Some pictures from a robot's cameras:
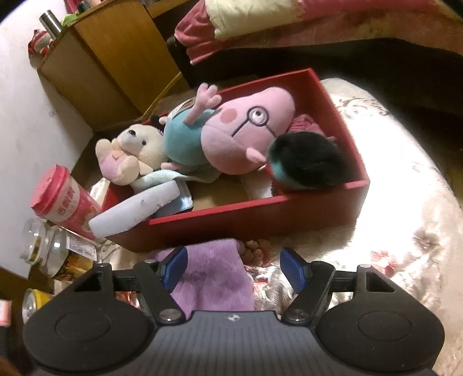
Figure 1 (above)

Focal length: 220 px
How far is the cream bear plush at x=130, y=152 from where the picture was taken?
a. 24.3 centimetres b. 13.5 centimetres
a. 24.3 centimetres
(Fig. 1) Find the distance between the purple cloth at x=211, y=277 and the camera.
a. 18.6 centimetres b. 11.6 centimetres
a. 18.6 centimetres
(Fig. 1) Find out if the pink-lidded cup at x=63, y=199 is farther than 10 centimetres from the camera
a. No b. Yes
b. Yes
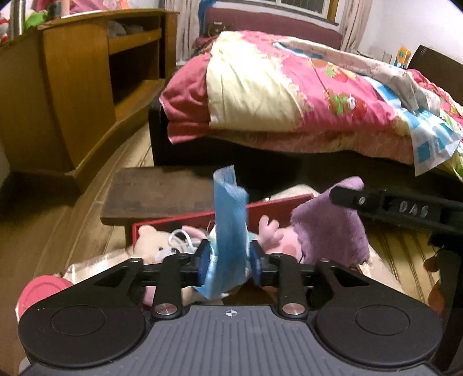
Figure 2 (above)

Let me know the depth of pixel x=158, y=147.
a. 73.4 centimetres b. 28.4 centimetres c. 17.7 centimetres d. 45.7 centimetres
d. 45.7 centimetres
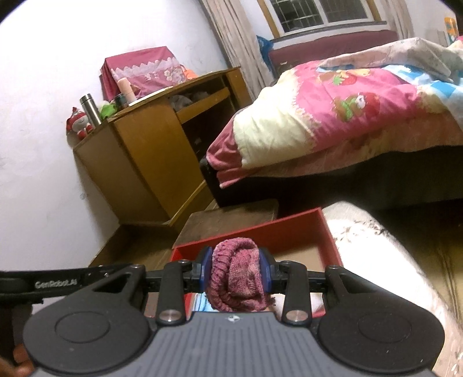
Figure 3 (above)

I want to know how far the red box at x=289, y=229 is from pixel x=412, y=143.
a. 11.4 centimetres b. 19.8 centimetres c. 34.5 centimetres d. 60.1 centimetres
c. 34.5 centimetres
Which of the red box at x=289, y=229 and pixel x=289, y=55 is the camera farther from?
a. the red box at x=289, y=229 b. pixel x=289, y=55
b. pixel x=289, y=55
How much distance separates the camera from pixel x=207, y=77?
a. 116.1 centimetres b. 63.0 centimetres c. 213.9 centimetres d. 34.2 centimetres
a. 116.1 centimetres
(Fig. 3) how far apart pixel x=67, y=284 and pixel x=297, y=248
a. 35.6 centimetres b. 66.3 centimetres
a. 35.6 centimetres
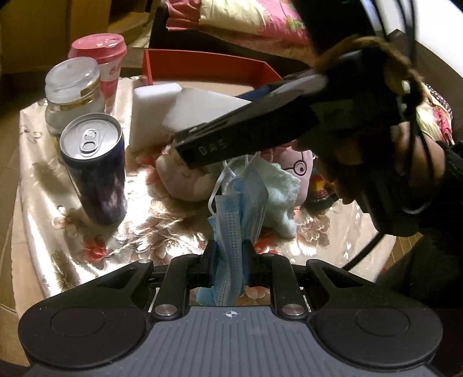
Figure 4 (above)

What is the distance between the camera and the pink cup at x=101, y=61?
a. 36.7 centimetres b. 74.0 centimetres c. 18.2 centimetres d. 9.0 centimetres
c. 18.2 centimetres
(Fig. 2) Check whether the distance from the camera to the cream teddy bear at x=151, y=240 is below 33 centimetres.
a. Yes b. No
a. Yes
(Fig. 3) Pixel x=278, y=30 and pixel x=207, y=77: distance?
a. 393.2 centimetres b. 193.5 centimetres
b. 193.5 centimetres
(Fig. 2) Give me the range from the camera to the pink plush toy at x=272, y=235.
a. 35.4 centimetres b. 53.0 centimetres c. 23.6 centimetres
c. 23.6 centimetres
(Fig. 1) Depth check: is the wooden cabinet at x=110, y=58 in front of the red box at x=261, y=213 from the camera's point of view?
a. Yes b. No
b. No
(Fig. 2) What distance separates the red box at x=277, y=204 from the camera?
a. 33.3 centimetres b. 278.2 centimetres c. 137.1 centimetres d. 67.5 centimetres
a. 33.3 centimetres
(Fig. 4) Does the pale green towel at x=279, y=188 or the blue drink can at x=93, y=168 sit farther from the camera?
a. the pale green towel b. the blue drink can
a. the pale green towel
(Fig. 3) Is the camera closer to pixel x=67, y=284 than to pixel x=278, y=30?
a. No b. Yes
b. Yes
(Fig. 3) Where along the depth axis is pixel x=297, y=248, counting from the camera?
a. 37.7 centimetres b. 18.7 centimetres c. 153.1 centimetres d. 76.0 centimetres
a. 37.7 centimetres
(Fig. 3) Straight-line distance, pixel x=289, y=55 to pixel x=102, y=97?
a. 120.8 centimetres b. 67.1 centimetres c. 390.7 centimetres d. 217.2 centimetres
d. 217.2 centimetres
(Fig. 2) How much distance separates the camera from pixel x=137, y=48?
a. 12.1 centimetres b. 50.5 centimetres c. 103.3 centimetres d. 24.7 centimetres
c. 103.3 centimetres
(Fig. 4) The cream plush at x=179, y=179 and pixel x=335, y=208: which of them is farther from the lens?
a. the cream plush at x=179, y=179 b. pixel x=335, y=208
b. pixel x=335, y=208
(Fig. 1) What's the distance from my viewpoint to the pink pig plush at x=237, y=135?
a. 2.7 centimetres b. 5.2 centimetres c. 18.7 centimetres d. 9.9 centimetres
c. 18.7 centimetres
